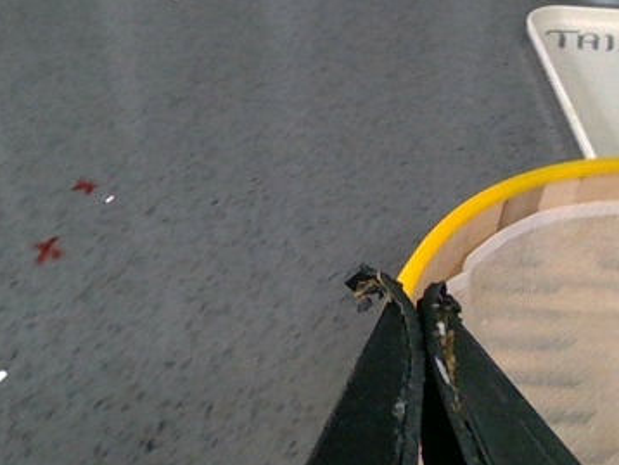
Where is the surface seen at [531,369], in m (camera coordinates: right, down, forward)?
(0.071, 0.044, 0.222)

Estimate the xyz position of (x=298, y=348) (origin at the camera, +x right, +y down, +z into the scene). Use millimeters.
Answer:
(-4, 44, 269)

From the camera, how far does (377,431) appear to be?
2.84 inches

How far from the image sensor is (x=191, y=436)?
0.240 m

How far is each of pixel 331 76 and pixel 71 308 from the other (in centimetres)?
23.5

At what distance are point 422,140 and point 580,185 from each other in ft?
0.470

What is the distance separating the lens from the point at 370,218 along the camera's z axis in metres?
0.330

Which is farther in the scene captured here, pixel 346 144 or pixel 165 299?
pixel 346 144

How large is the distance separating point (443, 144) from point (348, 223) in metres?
0.091

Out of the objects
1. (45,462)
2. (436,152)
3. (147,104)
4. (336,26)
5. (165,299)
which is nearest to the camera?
(45,462)

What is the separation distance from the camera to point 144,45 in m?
0.476

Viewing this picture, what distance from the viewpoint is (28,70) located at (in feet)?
1.456

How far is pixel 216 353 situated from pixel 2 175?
0.544 ft

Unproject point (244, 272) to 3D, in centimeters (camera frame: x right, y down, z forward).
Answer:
(-2.8, 1.7, 30.2)

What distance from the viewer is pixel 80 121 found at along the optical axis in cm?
39.6

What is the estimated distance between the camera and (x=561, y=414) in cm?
21.1

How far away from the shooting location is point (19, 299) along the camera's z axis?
0.287m

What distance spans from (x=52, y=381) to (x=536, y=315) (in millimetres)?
173

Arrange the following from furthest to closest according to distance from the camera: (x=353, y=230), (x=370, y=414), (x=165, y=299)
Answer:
(x=353, y=230) > (x=165, y=299) > (x=370, y=414)

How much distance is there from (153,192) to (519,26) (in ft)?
1.080

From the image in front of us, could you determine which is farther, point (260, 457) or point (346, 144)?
point (346, 144)

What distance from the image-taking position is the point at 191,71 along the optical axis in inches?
17.60

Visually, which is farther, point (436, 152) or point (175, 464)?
point (436, 152)
